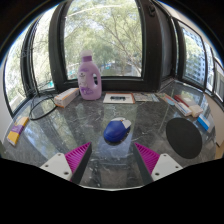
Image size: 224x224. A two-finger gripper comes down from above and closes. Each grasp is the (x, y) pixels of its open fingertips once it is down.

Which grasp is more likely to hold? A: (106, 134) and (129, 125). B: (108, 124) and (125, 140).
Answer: B

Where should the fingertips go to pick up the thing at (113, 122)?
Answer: [[101, 131], [127, 139]]

